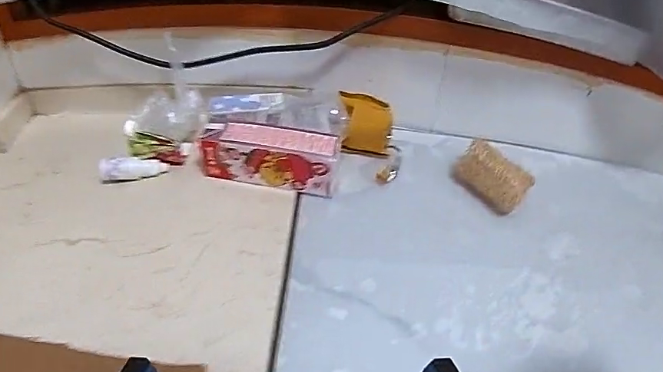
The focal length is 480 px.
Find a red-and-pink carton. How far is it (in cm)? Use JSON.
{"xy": [267, 161], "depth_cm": 44.2}
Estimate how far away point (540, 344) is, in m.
0.35
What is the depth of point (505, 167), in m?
0.43
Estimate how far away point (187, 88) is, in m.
0.47
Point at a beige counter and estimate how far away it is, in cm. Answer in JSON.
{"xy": [71, 257], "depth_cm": 40.6}
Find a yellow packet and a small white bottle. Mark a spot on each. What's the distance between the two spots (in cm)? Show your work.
Yellow packet: pixel (367, 123), depth: about 46.6 cm
Small white bottle: pixel (125, 169), depth: about 46.1 cm
Gap across the image: about 25.0 cm
Depth gap = 46.6 - 46.1 = 0.5 cm
Total distance = sqrt(gap across the image^2 + depth gap^2) = sqrt(25.0^2 + 0.5^2) = 25.0 cm
